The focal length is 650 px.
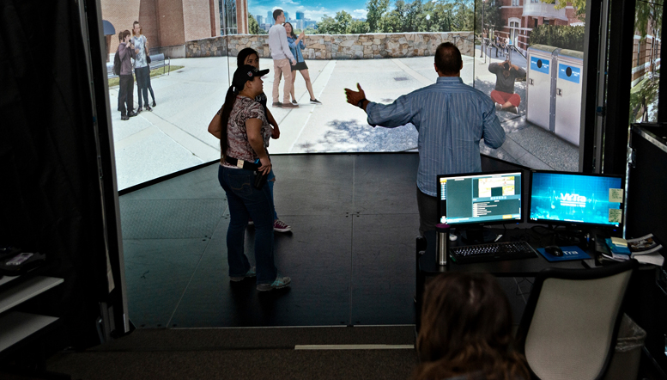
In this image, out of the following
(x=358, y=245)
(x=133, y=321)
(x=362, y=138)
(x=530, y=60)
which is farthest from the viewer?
(x=362, y=138)

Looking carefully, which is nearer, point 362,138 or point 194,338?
point 194,338

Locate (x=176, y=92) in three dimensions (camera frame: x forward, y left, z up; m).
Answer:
(7.39, 1.76, 1.09)

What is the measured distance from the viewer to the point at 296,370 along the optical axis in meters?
3.45

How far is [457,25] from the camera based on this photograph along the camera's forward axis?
8.05 m

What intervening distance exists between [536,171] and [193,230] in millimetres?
3238

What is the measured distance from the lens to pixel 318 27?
8.36 metres

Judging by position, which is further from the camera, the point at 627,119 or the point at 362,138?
the point at 362,138

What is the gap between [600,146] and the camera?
3.69 m

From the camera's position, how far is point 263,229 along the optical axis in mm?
4150

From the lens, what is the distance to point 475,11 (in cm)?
783

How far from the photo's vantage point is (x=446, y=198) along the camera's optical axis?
349 centimetres

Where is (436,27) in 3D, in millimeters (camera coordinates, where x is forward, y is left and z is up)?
(8169, -1291, 2038)

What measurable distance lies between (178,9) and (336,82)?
2.33 metres

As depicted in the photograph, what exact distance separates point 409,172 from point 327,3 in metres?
2.48

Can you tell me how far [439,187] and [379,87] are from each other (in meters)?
5.30

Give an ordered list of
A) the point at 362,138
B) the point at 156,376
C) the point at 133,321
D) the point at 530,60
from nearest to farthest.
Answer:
1. the point at 156,376
2. the point at 133,321
3. the point at 530,60
4. the point at 362,138

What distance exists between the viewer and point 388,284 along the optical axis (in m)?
4.52

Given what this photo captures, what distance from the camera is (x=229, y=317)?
161 inches

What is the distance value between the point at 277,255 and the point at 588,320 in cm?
288

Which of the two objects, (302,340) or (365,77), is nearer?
(302,340)

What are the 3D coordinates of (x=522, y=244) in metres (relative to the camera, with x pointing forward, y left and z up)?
(3.40, -0.99, -0.29)

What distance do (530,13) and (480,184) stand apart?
398 centimetres
